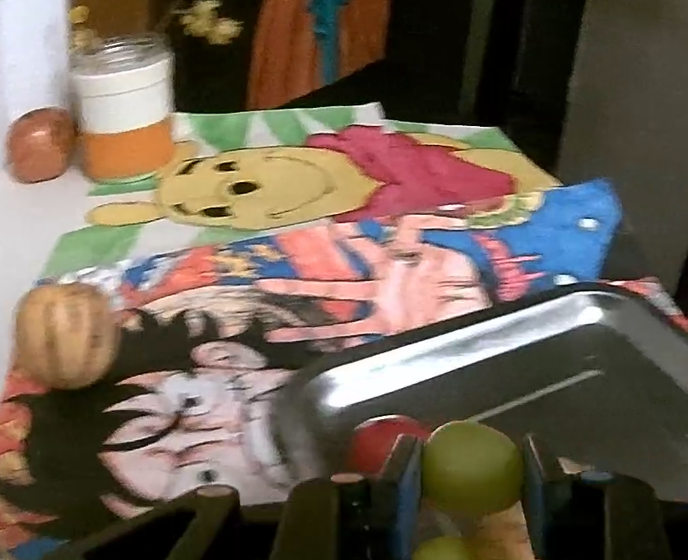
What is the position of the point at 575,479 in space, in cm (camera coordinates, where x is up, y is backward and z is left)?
(-3.8, -10.5, -4.3)

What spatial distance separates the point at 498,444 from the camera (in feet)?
0.481

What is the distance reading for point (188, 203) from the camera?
444 millimetres

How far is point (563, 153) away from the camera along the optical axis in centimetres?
163.9

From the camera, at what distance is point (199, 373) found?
0.932ft

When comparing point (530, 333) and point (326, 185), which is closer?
point (530, 333)

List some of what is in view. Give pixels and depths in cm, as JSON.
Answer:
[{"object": "smooth round green grape", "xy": [471, 467], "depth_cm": 14.4}]

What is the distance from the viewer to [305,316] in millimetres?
322

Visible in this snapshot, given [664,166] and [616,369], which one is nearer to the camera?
[616,369]

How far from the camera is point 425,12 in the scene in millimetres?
1752

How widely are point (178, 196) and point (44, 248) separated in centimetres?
11.3

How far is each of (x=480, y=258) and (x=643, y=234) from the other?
1.057 m

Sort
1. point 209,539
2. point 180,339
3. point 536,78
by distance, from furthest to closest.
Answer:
point 536,78, point 180,339, point 209,539

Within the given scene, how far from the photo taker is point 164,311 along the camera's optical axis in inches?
12.82

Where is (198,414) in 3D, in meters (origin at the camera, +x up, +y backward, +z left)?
(-0.058, -0.261, 0.066)

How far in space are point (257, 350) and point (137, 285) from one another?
3.62 inches

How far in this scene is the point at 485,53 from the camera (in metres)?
2.300

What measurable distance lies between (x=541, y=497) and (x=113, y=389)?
222mm
